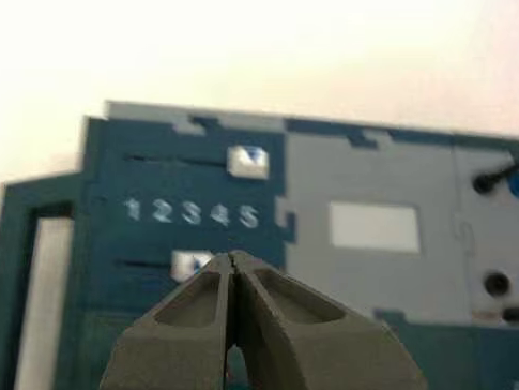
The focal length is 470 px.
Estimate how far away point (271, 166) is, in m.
0.251
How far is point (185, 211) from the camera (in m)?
0.239
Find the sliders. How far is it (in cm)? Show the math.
Pixel: (248, 159)
Endpoints: (227, 162), (269, 162)
Size in the image = 269 - 227 = 42 px
True size: about 2.1 cm
Depth = focal length * true size / size in the image = 470 * 2.1 / 42 = 23.5 cm
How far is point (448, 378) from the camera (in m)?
0.229
